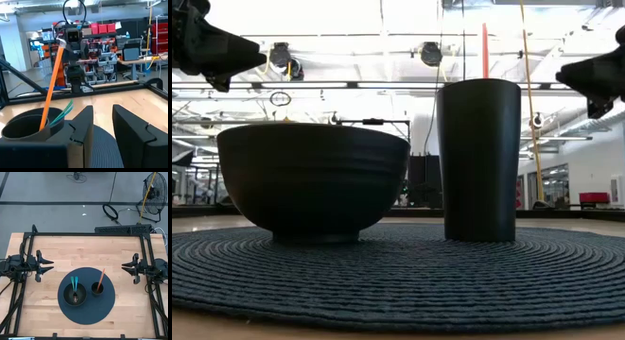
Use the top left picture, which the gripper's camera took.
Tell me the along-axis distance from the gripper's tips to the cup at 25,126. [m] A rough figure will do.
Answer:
0.15
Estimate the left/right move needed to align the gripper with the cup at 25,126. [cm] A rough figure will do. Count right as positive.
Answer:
-13
